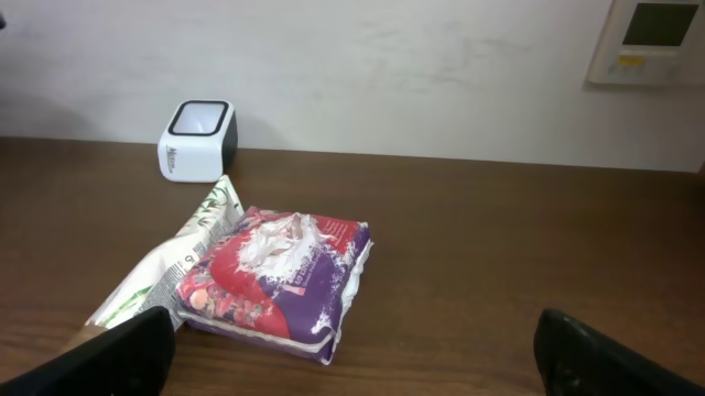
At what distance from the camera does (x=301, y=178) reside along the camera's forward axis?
542mm

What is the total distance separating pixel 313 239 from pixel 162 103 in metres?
0.467

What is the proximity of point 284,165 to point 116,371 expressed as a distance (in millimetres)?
520

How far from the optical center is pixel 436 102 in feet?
1.922

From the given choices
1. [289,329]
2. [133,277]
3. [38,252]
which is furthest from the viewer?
[38,252]

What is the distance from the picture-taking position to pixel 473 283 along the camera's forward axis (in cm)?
35.6

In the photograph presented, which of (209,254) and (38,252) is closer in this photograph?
(209,254)

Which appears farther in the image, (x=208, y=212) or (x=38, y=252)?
(x=38, y=252)

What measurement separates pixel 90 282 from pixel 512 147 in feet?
2.038

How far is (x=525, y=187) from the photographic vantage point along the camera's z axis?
0.547 meters

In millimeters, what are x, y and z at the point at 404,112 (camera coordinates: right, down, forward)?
(93, -140, 597)

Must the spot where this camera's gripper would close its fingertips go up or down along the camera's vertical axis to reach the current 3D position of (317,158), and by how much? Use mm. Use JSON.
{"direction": "up", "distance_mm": 99}

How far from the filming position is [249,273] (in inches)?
10.69

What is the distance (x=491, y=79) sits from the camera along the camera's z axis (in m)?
0.564

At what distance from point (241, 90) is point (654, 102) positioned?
26.31 inches

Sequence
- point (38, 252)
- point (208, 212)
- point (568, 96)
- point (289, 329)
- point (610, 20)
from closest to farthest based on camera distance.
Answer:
point (289, 329) → point (208, 212) → point (38, 252) → point (610, 20) → point (568, 96)

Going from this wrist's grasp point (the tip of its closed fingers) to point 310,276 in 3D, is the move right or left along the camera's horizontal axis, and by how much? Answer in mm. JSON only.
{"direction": "left", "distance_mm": 29}

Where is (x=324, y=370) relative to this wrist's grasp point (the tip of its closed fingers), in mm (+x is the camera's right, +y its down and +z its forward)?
(-19, 96, 174)

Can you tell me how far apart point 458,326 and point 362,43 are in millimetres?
428

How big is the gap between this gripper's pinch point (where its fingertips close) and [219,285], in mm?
199

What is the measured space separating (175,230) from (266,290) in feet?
0.704

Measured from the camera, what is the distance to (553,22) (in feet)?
1.703

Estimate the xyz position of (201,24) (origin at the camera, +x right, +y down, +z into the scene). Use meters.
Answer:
(-0.228, -0.265, 0.546)

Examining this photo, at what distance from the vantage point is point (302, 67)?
1.868 feet

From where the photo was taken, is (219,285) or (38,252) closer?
(219,285)

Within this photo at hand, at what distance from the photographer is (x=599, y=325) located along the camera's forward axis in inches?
12.43

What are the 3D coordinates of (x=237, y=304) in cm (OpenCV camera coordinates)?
(-8.0, 7.7, 25.6)
